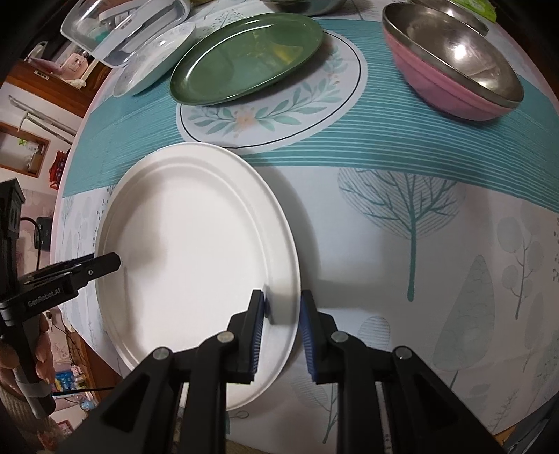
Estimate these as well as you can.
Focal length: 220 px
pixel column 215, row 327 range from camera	14.3 centimetres
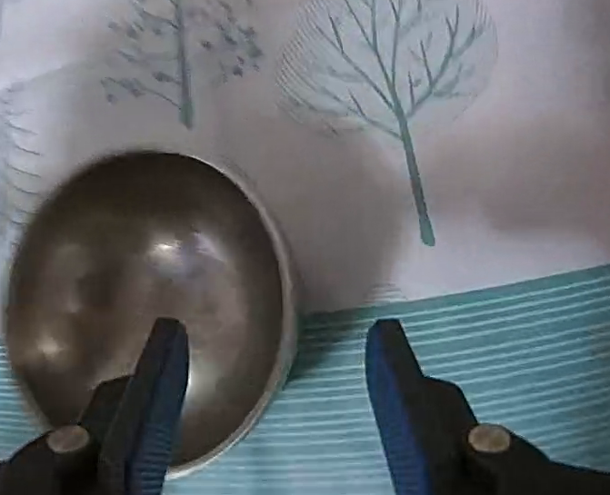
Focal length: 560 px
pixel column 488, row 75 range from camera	21.0 centimetres
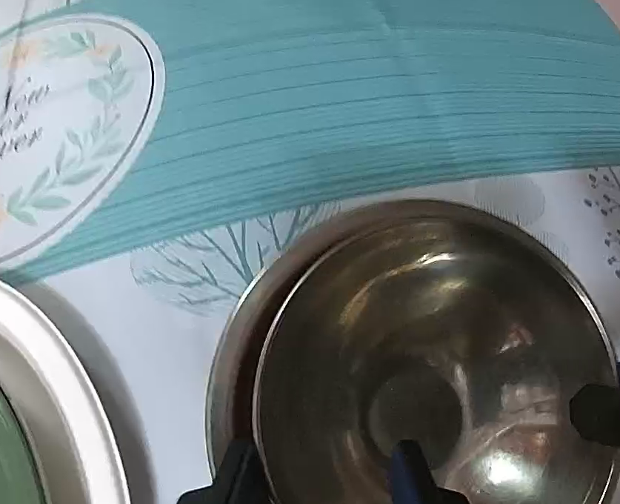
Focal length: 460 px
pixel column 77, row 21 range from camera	26.7 centimetres
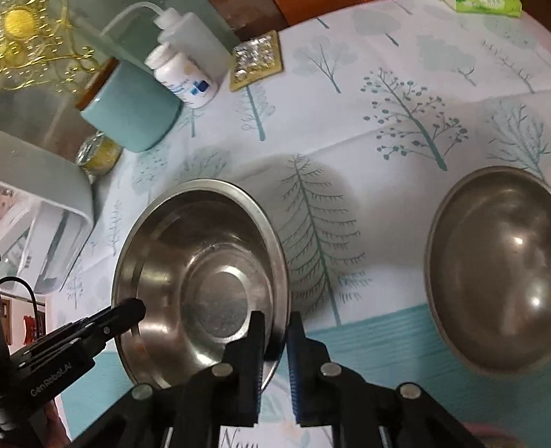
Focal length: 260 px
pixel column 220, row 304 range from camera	18.0 centimetres
